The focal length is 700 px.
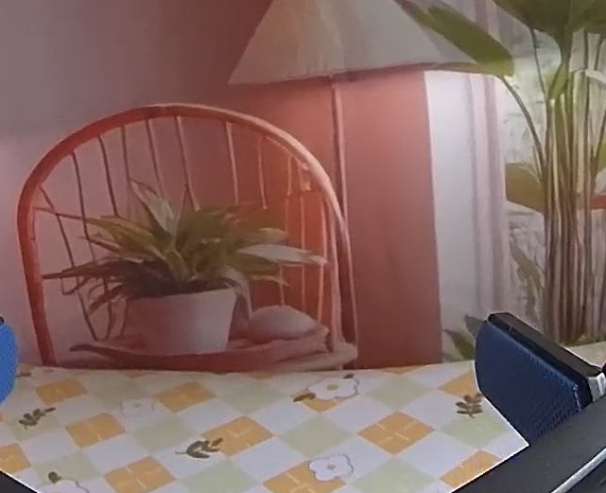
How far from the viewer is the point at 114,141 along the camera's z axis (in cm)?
81.3

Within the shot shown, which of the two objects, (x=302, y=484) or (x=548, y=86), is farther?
(x=548, y=86)

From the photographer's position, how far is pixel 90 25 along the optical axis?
2.484 ft

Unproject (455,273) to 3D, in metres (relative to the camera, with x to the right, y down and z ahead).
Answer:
(0.198, 0.038, 0.909)

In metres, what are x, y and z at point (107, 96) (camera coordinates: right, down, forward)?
(-0.228, -0.172, 0.790)

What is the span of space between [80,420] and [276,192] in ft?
1.175

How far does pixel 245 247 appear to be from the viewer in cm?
89.0

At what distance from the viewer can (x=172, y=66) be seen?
783 mm

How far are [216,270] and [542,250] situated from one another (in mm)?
425

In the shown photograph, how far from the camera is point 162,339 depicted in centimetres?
93.7

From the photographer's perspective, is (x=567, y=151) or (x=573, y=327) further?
(x=573, y=327)

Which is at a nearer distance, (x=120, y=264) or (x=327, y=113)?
(x=327, y=113)

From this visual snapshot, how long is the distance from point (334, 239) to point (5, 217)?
16.47 inches

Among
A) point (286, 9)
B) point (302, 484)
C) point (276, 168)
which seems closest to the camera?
point (302, 484)

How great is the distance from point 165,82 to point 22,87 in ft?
0.575

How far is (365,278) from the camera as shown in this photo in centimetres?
91.3

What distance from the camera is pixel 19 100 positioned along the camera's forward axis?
78.3 centimetres

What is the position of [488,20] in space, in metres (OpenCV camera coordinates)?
(0.224, -0.262, 0.791)

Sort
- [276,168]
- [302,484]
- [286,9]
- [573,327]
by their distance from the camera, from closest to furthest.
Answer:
[302,484]
[286,9]
[276,168]
[573,327]

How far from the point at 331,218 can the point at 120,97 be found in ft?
0.966

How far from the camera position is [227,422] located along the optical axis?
749mm

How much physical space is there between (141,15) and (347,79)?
9.82 inches

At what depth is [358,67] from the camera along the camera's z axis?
80.1 centimetres
